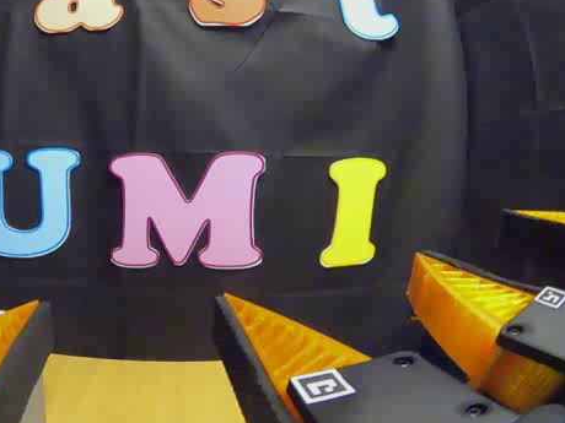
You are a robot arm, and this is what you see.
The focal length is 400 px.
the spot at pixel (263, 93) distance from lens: 0.82 m.
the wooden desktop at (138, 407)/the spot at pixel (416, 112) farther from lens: The spot at pixel (416, 112).
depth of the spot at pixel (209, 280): 0.85 m.
